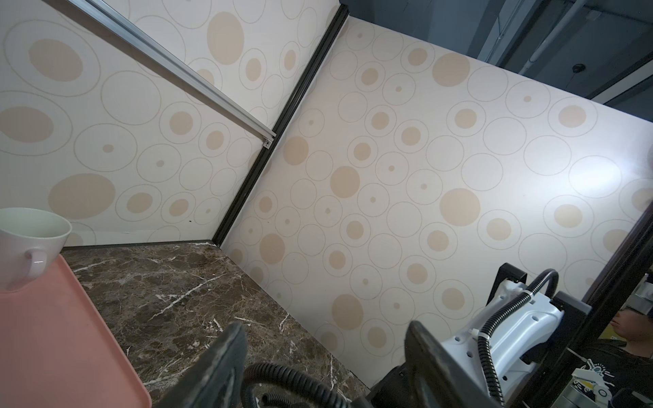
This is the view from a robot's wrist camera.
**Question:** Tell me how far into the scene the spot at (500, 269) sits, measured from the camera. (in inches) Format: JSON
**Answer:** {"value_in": 13.1}

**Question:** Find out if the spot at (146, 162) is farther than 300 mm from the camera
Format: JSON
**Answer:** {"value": true}

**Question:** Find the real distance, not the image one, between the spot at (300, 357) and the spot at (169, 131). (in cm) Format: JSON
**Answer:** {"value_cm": 62.2}

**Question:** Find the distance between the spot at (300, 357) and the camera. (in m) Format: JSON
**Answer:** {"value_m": 0.582}

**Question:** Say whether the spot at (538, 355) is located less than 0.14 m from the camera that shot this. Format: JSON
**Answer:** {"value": false}

